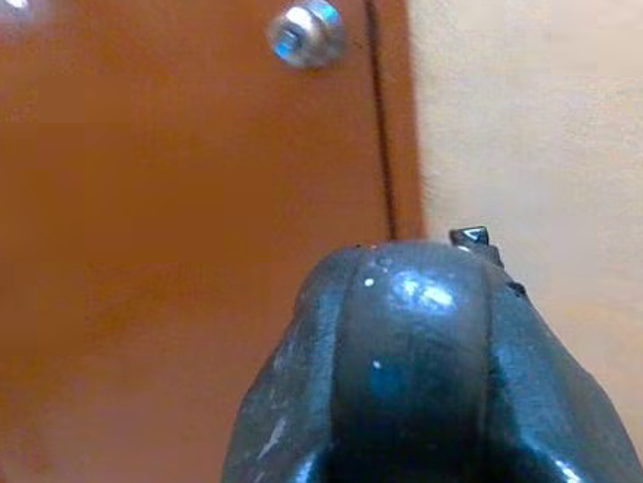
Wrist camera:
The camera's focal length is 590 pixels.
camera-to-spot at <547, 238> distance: 0.554 m
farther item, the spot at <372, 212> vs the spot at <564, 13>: the spot at <372, 212>
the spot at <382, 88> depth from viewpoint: 0.535 m
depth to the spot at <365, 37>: 0.514 m
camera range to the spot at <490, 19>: 0.490 m
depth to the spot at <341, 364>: 0.061 m
